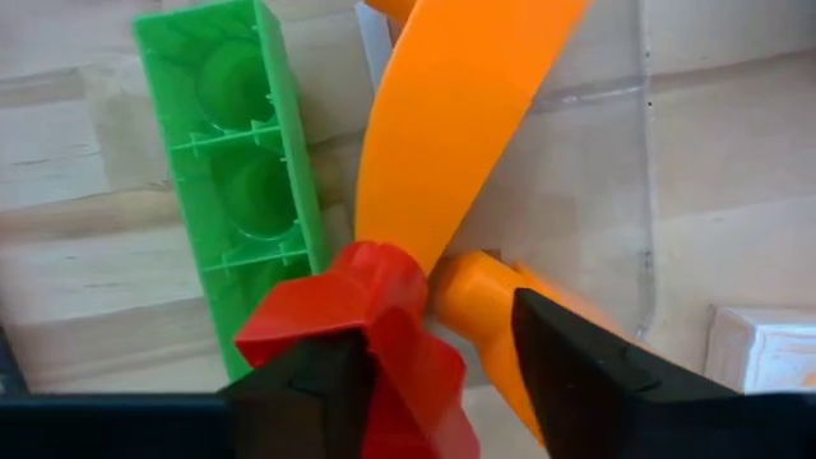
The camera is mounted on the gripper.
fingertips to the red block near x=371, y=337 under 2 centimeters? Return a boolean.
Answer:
false
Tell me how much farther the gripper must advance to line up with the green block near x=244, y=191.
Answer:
1.9 centimeters
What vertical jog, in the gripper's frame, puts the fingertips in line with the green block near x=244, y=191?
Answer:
up by 2.6 centimeters
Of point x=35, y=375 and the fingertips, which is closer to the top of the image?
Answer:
the fingertips
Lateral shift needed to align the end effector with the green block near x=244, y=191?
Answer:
left by 5.8 centimeters
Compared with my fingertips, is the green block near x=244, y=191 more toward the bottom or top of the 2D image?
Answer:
top
